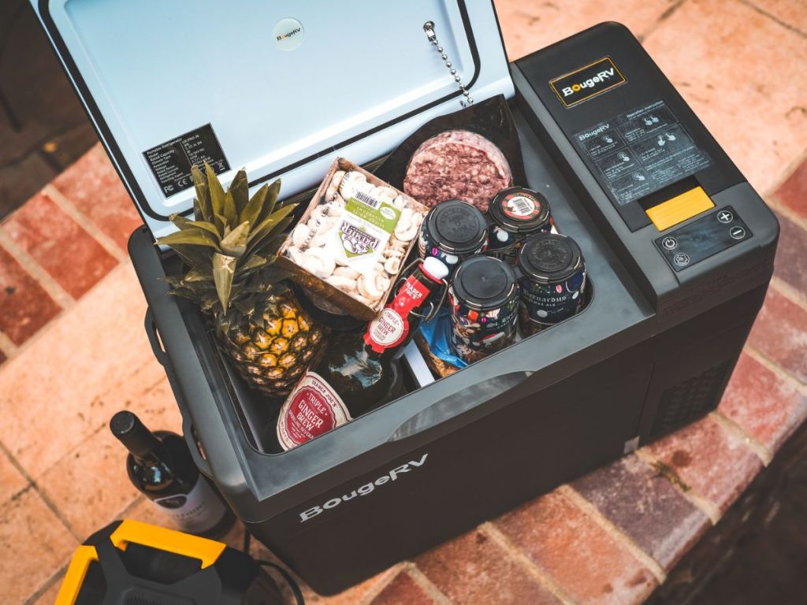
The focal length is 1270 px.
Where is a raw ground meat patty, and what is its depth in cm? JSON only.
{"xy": [457, 169], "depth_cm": 130.9}
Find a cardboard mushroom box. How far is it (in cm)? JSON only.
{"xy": [351, 241], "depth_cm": 126.0}
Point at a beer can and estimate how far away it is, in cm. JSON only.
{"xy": [482, 307], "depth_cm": 117.7}
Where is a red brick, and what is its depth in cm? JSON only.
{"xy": [645, 507], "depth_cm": 153.8}
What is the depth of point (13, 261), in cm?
181.1
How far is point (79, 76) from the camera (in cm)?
119.4
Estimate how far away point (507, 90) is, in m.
1.339
